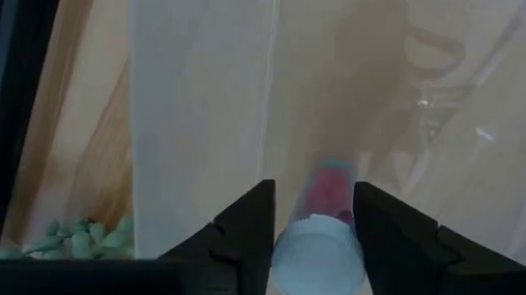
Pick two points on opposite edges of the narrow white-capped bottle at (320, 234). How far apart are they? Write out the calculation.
Physical span ≈ 2.1 cm
Edge pixels: (277, 240), (354, 231)
Span in the image = sqrt((354 - 277)^2 + (240 - 231)^2) = 78 px
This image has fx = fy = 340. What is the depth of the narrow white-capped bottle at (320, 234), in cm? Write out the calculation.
Distance = focal length * physical span / span in the image = 340 * 2.1 / 78 = 9.2 cm
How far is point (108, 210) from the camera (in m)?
0.179
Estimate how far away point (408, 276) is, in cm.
6.9
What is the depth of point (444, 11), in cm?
12.4
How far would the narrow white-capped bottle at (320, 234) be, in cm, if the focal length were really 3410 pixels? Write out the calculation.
Distance = focal length * physical span / span in the image = 3410 * 2.1 / 78 = 91.8 cm
